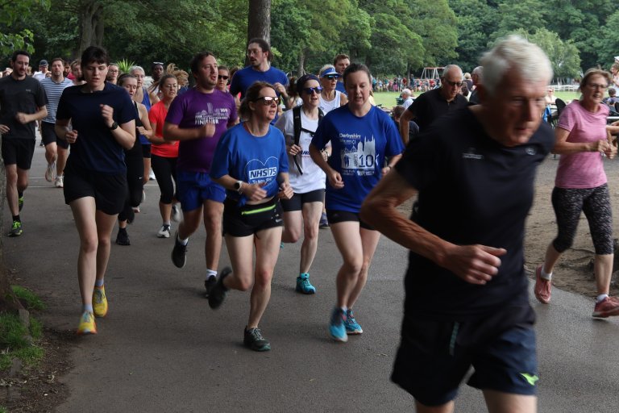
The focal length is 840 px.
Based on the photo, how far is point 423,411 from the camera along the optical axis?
3.37 m

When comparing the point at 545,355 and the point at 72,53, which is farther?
the point at 72,53

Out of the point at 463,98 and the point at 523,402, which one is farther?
the point at 463,98

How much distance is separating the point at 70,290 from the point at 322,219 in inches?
176

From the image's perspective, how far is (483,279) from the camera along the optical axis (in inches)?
120

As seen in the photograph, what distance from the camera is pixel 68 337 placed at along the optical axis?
638cm

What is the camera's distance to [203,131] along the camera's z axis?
7262 millimetres

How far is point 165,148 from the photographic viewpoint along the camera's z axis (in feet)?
32.1

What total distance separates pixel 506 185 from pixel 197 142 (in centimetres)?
487

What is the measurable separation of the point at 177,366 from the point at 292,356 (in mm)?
826

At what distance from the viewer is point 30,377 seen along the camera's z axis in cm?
541

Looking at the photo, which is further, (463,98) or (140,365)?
(463,98)

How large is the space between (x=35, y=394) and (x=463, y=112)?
10.9ft

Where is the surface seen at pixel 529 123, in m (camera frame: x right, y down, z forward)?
(0.81, -0.30, 3.09)

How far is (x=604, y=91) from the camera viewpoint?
22.9 ft

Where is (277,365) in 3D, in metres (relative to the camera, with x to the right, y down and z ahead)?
(-0.22, 1.11, 5.82)

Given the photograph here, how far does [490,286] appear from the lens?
3.23 metres

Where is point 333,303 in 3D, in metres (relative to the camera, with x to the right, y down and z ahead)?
(0.21, 0.87, 7.52)

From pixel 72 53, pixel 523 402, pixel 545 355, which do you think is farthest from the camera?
pixel 72 53

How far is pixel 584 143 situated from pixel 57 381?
448 centimetres

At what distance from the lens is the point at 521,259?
3.36 m

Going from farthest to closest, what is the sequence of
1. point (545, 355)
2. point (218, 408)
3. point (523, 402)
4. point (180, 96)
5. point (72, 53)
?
1. point (72, 53)
2. point (180, 96)
3. point (545, 355)
4. point (218, 408)
5. point (523, 402)

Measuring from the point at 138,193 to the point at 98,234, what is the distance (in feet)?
11.9
